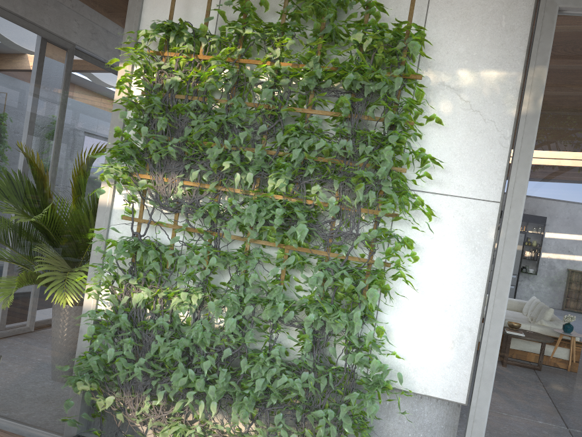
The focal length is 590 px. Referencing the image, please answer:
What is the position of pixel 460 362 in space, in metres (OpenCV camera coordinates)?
(0.78, 0.66, 2.68)

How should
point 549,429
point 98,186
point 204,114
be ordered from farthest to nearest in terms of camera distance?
point 98,186 > point 204,114 > point 549,429

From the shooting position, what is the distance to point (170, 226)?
2.95m

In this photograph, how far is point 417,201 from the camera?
2.61 metres

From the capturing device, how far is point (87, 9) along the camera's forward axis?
3.31 meters

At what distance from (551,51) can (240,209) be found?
1.58 meters

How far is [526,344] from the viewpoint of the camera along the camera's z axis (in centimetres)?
262

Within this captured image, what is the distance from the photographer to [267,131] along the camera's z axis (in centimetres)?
280

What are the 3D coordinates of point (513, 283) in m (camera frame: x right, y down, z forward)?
(1.01, 0.30, 2.65)

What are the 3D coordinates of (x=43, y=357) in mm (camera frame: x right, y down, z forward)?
(-1407, 788, 3324)

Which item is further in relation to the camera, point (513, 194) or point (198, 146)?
point (198, 146)

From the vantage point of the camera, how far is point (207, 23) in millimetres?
2940

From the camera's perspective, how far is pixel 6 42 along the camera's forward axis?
136 inches

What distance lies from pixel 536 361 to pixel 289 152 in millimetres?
1476

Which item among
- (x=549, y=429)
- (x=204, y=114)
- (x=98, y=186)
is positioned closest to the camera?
(x=549, y=429)

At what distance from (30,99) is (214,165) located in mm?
1339

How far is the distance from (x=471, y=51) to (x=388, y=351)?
4.76 feet

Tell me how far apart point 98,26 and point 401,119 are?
1.82 m

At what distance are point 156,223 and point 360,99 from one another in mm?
1175

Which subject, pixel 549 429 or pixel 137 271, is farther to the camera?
pixel 137 271

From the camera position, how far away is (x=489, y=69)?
2689 mm

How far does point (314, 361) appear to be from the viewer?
270cm
